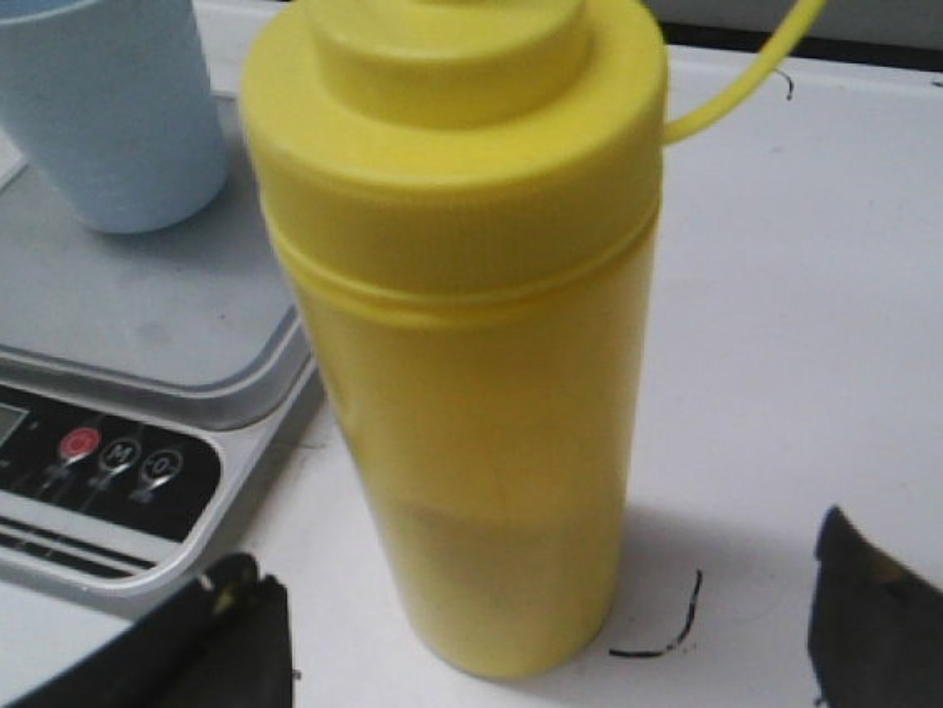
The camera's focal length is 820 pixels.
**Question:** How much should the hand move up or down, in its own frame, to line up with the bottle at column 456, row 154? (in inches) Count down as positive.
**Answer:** -2.4

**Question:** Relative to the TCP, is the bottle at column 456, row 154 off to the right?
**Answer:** no

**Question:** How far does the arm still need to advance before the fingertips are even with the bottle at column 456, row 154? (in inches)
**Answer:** 0.3

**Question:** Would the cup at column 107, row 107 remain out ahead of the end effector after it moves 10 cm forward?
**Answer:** yes

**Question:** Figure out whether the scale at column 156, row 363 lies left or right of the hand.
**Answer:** left

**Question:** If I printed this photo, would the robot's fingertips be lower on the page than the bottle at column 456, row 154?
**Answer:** yes

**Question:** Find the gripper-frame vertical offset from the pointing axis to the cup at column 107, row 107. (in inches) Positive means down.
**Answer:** -2.4

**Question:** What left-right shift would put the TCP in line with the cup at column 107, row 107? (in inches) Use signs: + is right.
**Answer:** -5.0

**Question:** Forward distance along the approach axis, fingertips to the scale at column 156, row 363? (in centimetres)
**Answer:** 14.1

